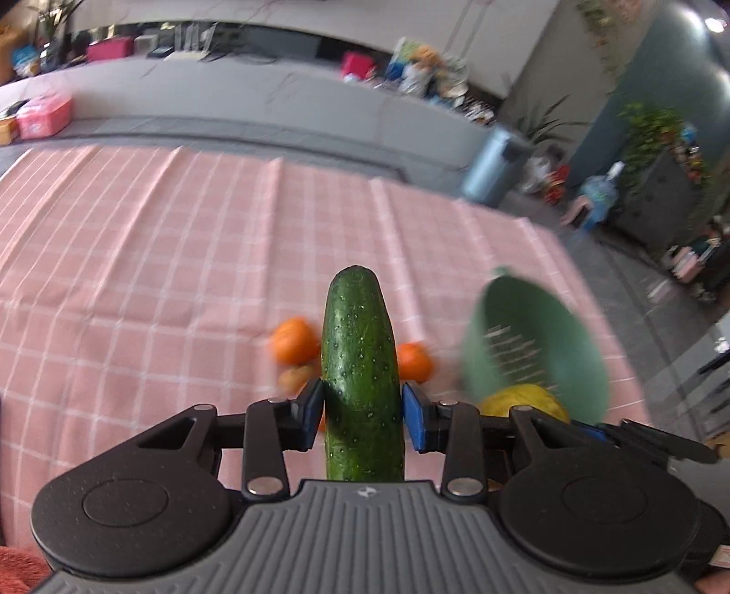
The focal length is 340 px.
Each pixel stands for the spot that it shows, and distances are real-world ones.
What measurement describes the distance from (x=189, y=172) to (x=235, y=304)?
0.849 feet

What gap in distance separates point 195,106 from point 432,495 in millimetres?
1795

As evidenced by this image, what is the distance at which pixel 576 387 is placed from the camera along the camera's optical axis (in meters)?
0.350

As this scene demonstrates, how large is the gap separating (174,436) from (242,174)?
0.463 m

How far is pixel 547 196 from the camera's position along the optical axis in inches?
79.46

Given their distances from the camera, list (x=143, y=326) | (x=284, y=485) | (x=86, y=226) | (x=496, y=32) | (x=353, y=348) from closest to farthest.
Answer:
(x=284, y=485) → (x=353, y=348) → (x=143, y=326) → (x=86, y=226) → (x=496, y=32)

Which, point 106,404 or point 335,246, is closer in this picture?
point 106,404

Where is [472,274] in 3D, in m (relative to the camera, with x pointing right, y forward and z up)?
(0.155, 0.478, 0.046)

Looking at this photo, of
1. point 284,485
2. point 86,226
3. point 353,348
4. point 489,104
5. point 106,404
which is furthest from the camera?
point 489,104

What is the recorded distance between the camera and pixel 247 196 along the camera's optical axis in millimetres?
428

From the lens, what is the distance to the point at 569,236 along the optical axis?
1842 mm

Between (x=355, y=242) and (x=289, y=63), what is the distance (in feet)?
4.895

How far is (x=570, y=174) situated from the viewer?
2145 mm

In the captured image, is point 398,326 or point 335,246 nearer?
point 398,326

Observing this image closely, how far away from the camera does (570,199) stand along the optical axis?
86.42 inches

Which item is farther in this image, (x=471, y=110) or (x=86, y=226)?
(x=471, y=110)

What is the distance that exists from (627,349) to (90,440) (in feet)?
6.150

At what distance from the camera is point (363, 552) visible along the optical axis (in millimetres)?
44

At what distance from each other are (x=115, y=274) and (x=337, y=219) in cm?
29.5

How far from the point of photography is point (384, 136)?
1.607m

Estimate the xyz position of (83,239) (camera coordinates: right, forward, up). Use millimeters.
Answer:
(-337, 293, 79)

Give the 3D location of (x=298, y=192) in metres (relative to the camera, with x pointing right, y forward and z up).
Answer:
(-0.099, 0.469, 0.166)

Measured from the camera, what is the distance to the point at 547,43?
53.36 inches
